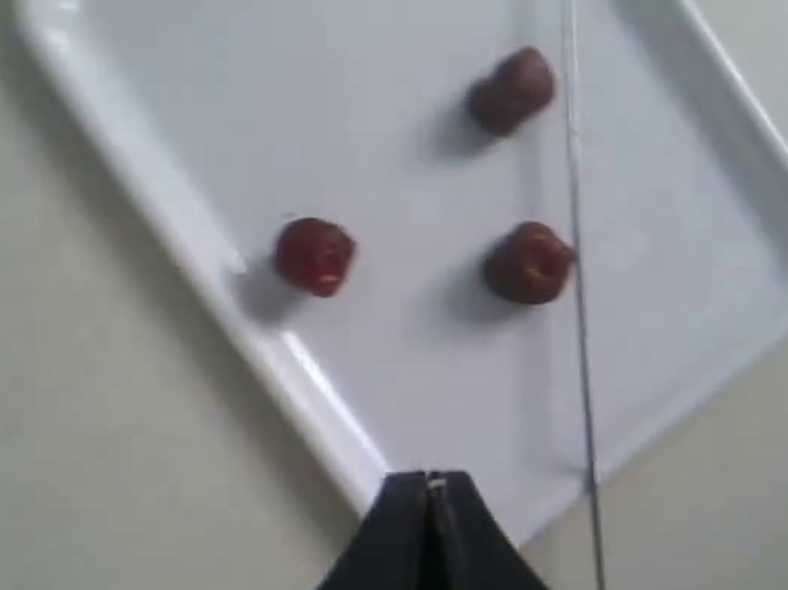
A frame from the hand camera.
Q: Compute the x-y correction (tool frame, no approach) needed to point the gripper at the thin metal skewer. Answer in a sentence.
A: For the TCP to aim directly at the thin metal skewer, the required in-plane correction is 5.2 cm right and 7.7 cm up.
Q: how much further forward from the gripper tips to the thin metal skewer
Answer in a sentence.
A: The along-axis distance from the fingertips to the thin metal skewer works out to 18.3 cm.
Q: Tool tip moves 10 cm along its heading. Still short of the tray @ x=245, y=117 afterwards?
A: yes
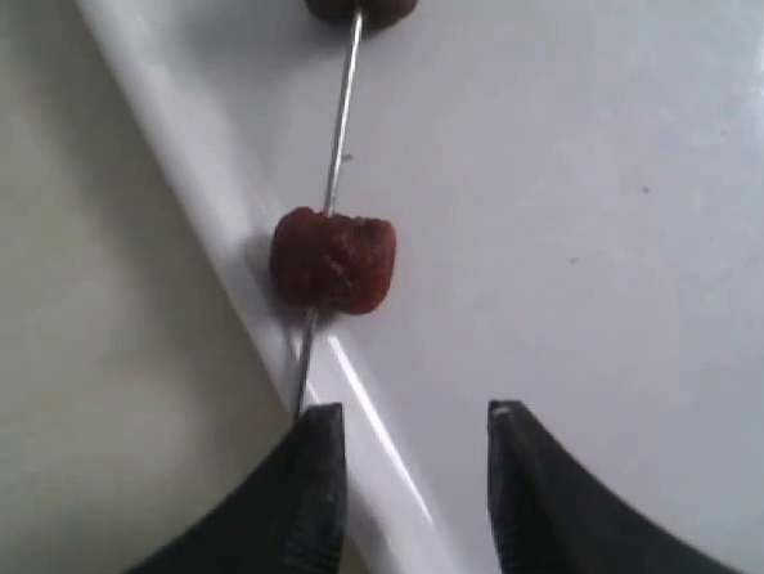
Q: Compute the x-y correction (tool frame, no approach) needed to point the gripper at the thin metal skewer. Answer in a sentence.
A: For the TCP to aim directly at the thin metal skewer, the required in-plane correction is 1.7 cm left and 6.1 cm up.
Q: how much further forward from the gripper tips to the thin metal skewer
Answer in a sentence.
A: The along-axis distance from the fingertips to the thin metal skewer works out to 6.4 cm.
